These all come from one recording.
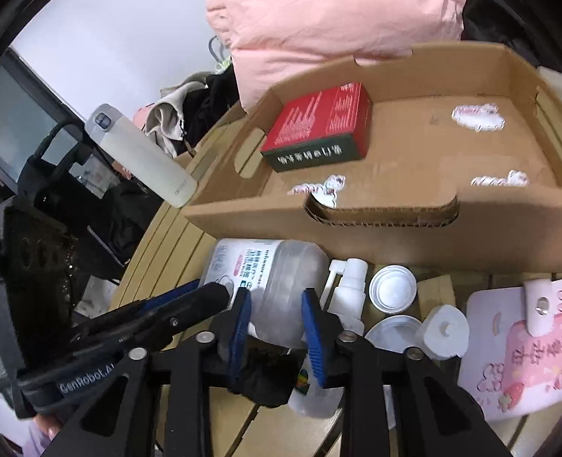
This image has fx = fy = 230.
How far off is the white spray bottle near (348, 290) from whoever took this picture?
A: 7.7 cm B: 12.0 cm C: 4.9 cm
B
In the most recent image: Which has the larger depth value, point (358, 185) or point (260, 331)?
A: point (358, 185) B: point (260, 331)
A
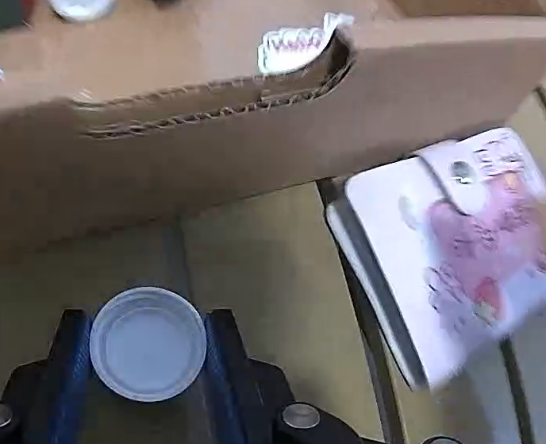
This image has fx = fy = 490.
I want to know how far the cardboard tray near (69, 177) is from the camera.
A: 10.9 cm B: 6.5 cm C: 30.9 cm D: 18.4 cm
A
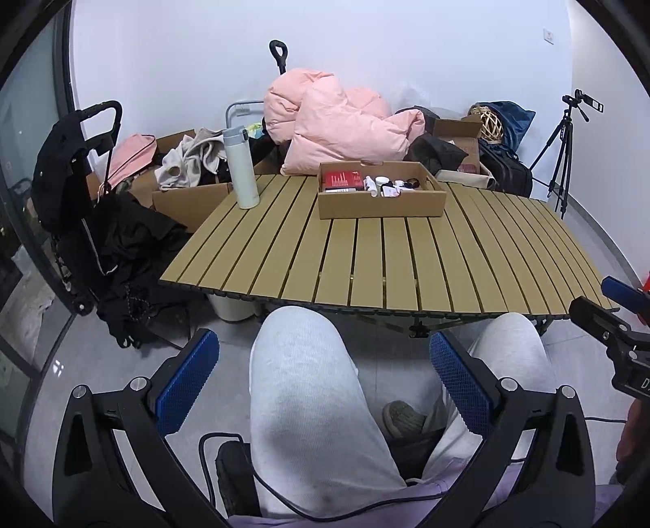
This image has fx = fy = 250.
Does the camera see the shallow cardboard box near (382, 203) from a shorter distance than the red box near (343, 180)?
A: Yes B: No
A
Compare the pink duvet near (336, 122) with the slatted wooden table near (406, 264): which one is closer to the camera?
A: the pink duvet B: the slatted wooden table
B
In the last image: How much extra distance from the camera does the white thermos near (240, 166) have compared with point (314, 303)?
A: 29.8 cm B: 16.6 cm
B
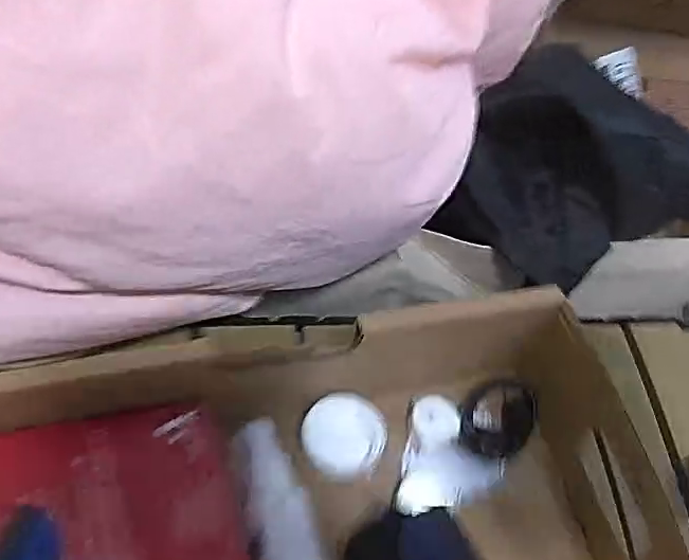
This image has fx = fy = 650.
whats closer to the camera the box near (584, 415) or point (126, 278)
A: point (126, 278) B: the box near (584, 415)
A
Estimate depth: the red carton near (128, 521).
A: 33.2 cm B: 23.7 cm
B
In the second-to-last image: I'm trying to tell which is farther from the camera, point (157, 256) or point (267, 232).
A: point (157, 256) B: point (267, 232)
A
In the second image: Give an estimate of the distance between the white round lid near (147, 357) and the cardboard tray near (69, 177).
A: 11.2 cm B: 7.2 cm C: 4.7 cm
C
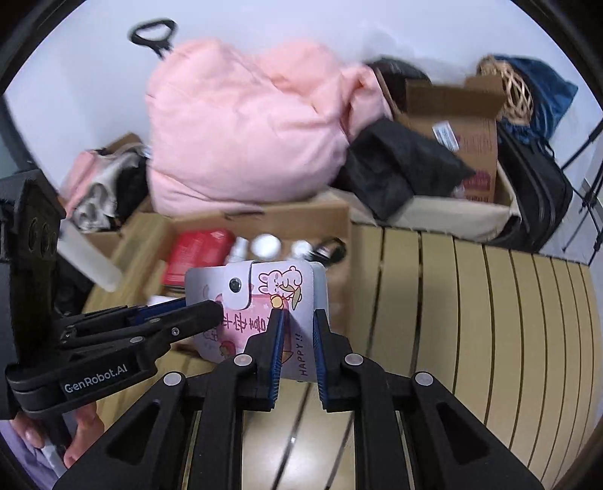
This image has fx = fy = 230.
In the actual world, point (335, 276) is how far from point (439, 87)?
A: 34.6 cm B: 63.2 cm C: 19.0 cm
A
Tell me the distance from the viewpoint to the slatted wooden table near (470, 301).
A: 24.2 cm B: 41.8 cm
A
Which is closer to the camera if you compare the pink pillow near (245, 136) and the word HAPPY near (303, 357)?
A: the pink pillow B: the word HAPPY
B
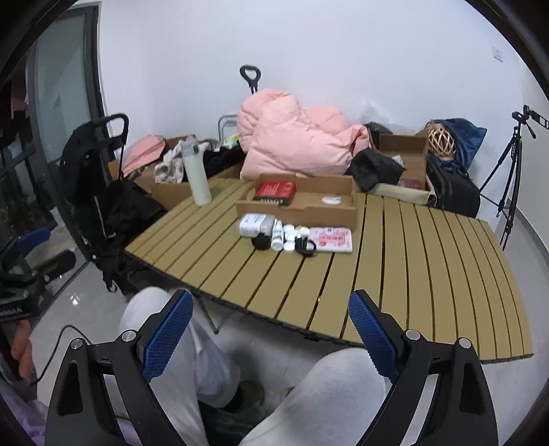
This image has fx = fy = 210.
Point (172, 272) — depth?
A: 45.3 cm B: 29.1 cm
A
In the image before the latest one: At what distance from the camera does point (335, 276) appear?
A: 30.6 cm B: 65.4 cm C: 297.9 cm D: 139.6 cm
A
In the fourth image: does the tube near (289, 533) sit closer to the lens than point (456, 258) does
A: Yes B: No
A
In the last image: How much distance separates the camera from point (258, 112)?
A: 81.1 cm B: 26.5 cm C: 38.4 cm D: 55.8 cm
A
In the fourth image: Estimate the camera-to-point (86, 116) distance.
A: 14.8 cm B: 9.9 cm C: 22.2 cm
C
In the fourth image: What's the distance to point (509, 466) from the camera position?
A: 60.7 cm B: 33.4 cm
B
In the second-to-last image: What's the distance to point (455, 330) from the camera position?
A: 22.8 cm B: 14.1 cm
A
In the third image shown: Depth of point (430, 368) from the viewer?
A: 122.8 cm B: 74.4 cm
B
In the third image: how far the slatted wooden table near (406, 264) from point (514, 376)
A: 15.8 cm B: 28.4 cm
B
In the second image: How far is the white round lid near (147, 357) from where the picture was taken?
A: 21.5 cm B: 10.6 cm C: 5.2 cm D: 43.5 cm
B
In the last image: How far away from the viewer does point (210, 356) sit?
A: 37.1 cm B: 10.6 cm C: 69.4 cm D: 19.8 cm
A
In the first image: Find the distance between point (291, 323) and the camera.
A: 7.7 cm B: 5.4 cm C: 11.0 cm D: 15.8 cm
C
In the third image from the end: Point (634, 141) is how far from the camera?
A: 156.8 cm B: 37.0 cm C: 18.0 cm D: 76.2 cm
B
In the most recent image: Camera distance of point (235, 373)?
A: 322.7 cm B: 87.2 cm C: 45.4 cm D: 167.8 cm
C
